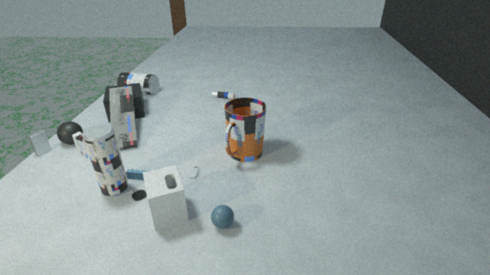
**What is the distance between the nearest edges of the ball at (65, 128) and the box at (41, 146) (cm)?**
2.0

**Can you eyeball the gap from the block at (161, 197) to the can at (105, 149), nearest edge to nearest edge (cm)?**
6.4

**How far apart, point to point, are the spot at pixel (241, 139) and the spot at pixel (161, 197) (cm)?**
22.2

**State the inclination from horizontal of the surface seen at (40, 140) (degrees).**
90

